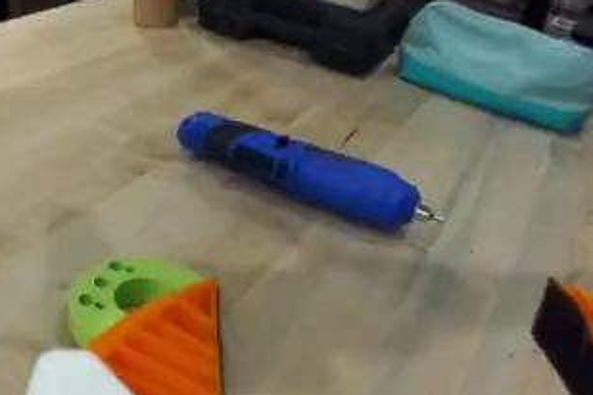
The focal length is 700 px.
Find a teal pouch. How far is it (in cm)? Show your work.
Position in the image: (503, 58)
Opposite edges: (491, 110), (519, 24)
Apparent size = √((519 − 491)² + (110 − 24)²) = 90 px
Actual size ≈ 9.7 cm
Depth = focal length × actual size ÷ apparent size = 700 × 9.7 ÷ 90 = 75.4 cm
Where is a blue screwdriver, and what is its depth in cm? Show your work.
Position in the image: (304, 169)
Opposite edges: (293, 200), (315, 147)
Apparent size = √((315 − 293)² + (200 − 147)²) = 57 px
Actual size ≈ 4.5 cm
Depth = focal length × actual size ÷ apparent size = 700 × 4.5 ÷ 57 = 55.3 cm
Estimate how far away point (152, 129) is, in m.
0.630
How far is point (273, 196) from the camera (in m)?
0.565
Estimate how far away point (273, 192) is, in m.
0.570
